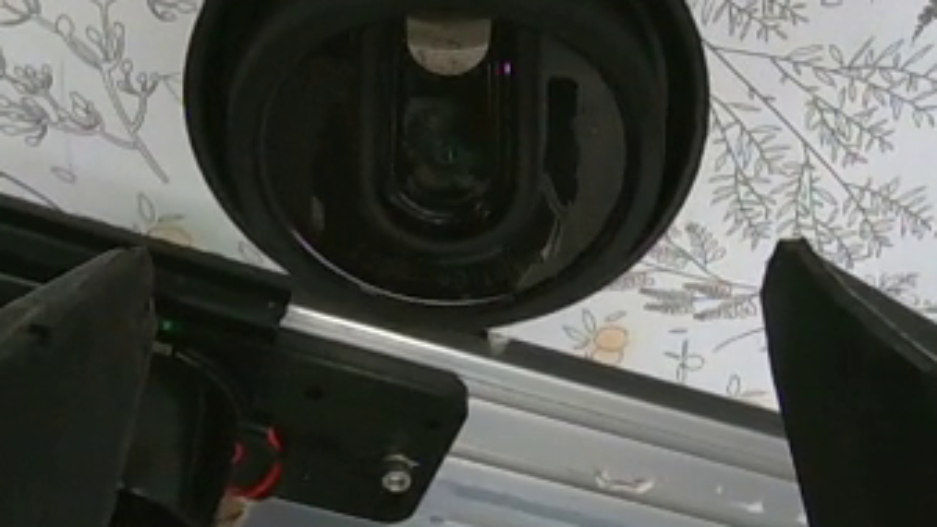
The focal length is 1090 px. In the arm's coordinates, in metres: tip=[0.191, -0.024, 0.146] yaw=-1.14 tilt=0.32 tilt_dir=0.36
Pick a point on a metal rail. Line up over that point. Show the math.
Metal rail: pixel (605, 495)
Spot straight below the gripper: (458, 138)
Gap right in the image ≈ 0.051 m
Gap up in the image ≈ -0.222 m
Image right, in the arm's axes = (cos(yaw), sin(yaw)) = (cos(-1.14), sin(-1.14)) = (0.418, -0.909)
Image up, in the arm's axes = (-sin(yaw), cos(yaw)) = (0.909, 0.418)
Move = gap right × image right + gap up × image up = 0.051 × (0.418, -0.909) + (-0.222) × (0.909, 0.418) = (-0.180, -0.139) m
Goal = tip + move = (0.191, -0.024) + (-0.180, -0.139) = (0.011, -0.163) m
Length of the move = √((-0.180)² + (-0.139)²) = 0.227 m
Lined up before moving (within 0.02 m)? 0.227 ≥ 0.02, so no
